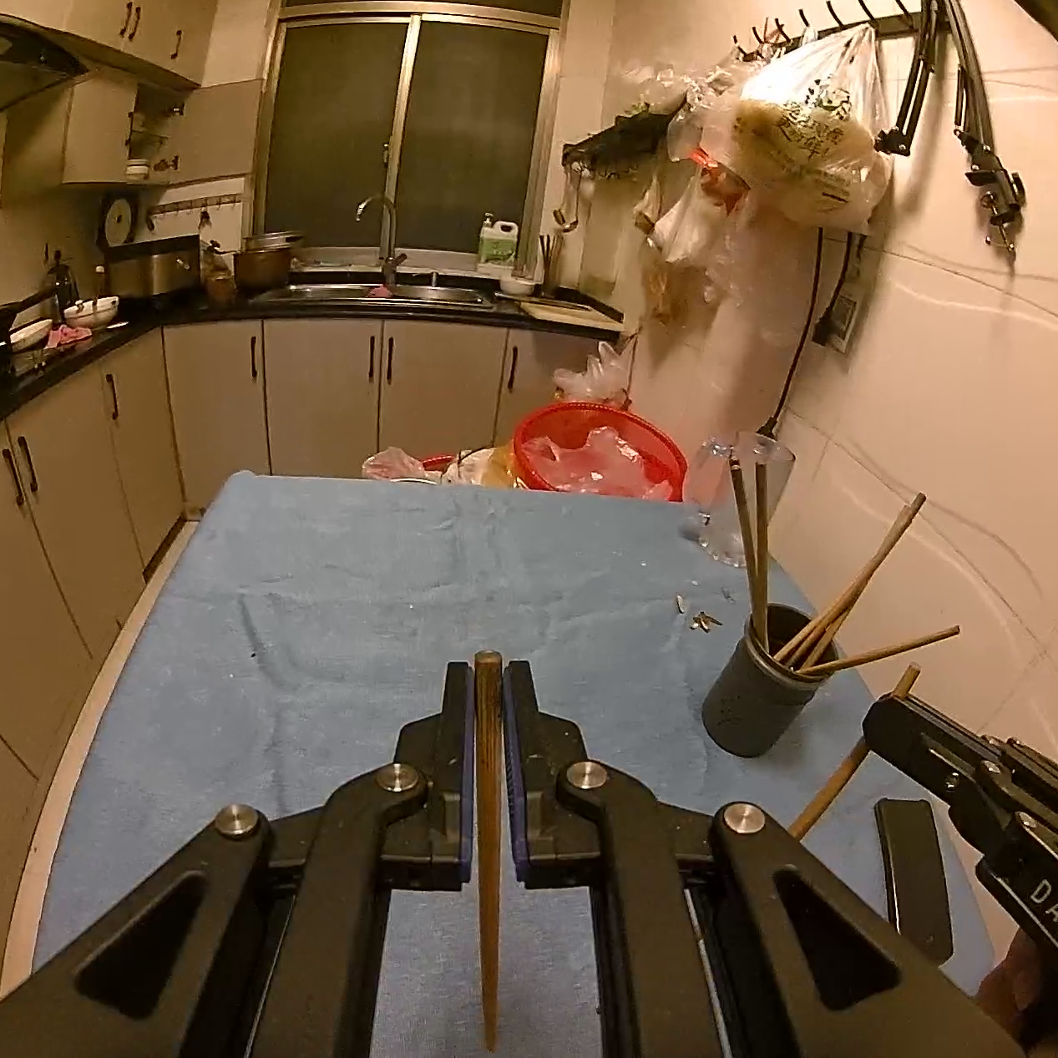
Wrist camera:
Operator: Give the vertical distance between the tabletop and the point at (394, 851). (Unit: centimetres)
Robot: 23.0 centimetres
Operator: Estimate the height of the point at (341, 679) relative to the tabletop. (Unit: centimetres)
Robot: 0.0 centimetres
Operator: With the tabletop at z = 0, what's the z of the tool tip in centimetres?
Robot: 20.3 centimetres
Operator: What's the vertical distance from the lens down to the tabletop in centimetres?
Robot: 30.5 centimetres
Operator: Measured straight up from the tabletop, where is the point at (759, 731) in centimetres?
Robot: 3.2 centimetres
